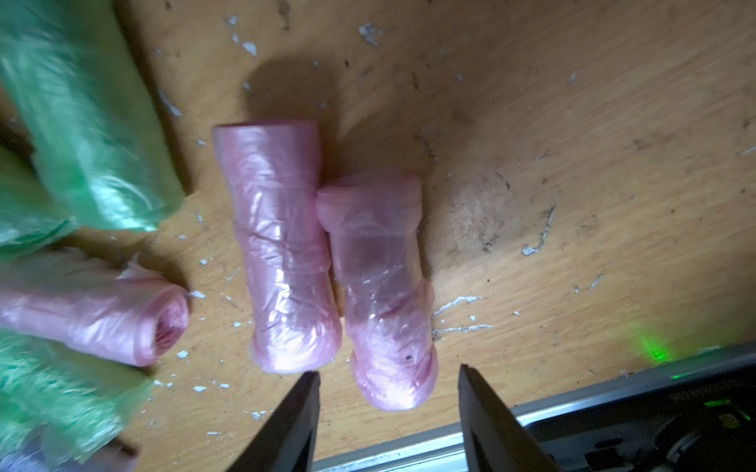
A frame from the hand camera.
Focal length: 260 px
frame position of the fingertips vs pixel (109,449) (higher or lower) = higher
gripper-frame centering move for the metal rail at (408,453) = right by 0.017 m / down by 0.127 m
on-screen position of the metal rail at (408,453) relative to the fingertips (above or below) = below
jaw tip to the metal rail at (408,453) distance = 0.135 m
